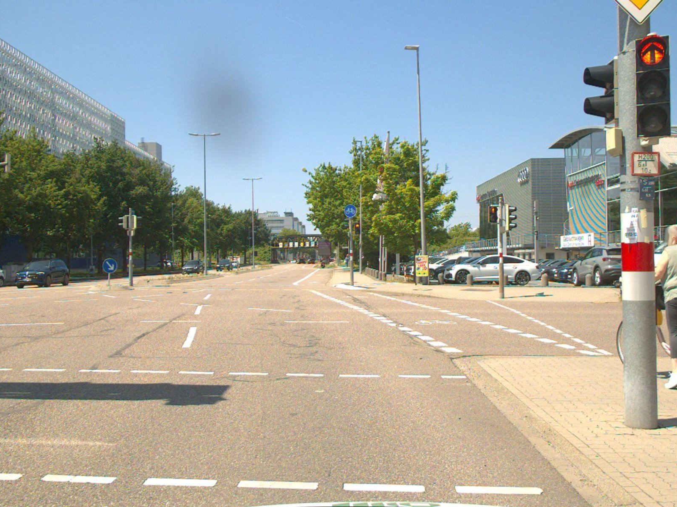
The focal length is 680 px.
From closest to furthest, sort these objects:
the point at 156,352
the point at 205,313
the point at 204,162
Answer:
the point at 156,352 → the point at 205,313 → the point at 204,162

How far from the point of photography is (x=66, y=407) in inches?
263

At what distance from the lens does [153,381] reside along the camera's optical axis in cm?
803

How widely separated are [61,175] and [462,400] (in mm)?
65496

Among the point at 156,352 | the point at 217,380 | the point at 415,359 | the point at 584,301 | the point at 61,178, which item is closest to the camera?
the point at 217,380

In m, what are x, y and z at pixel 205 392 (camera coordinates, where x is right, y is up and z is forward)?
(-1.42, -1.42, 7.36)

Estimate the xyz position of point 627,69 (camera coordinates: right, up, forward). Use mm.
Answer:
(2517, 1532, 5893)

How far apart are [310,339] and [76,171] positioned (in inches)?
2814

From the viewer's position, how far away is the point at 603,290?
23.7 metres

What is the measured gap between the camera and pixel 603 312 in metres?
16.7

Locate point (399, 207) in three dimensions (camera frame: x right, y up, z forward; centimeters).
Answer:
(307, 220, 3426)

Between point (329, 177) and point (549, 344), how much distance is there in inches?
2207

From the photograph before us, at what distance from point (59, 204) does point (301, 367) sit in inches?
2479

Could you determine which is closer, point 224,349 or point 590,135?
point 224,349

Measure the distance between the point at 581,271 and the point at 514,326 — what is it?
57.6ft

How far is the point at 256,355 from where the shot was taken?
33.0 feet

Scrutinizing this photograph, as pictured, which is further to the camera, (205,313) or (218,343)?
(205,313)

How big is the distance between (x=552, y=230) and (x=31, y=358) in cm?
7127

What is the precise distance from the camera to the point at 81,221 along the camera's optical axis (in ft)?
222

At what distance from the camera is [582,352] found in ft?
33.8

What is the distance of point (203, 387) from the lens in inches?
300

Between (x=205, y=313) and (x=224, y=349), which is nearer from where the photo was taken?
(x=224, y=349)

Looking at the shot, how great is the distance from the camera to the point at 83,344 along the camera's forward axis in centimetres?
1116
